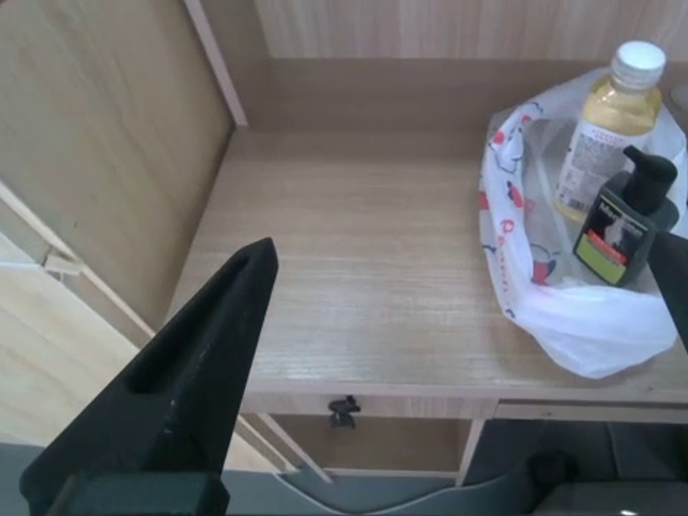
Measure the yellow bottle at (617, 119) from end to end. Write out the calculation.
True size ≈ 18.2 cm
Edges: (579, 222), (646, 43)
Apparent size = sqrt((646 - 579)^2 + (222 - 43)^2) = 191 px
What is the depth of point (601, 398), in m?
0.43
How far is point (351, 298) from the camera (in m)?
0.47
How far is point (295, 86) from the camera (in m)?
0.65
